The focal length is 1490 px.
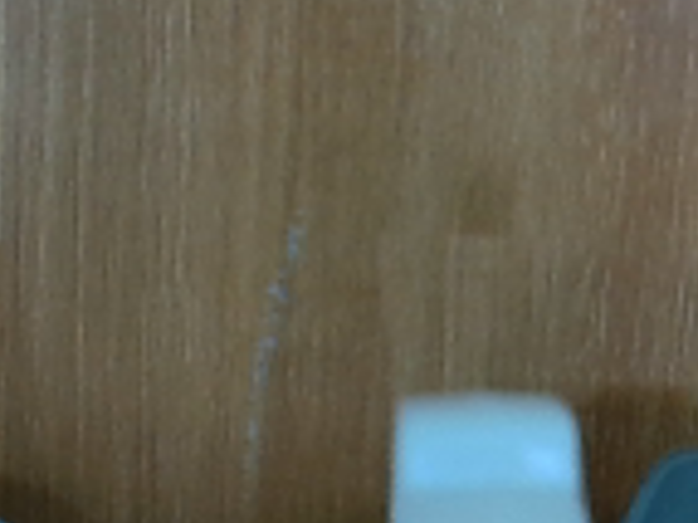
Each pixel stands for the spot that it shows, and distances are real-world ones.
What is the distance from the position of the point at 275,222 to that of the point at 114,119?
2.7 cm

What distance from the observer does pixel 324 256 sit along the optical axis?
0.706 feet

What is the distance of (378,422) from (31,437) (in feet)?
0.17

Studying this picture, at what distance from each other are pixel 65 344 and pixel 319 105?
0.166 feet

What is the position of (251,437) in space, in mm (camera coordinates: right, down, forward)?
(-14, 26, 221)

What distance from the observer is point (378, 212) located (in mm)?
214

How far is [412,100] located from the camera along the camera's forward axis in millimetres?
210

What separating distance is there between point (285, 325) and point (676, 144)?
62 mm

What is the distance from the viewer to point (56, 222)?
0.21 metres

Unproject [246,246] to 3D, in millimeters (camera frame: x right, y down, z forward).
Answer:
(-15, -2, 215)

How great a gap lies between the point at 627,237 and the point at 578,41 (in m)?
0.03

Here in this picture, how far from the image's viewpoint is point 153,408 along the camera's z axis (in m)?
0.22

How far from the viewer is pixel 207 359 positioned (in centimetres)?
21.8

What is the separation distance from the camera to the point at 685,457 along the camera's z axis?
20.0 centimetres

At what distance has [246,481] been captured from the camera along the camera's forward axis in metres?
0.22

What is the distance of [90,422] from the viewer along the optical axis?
220 mm

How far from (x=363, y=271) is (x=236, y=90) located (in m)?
0.03

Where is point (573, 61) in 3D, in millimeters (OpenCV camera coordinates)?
(32, -28, 210)
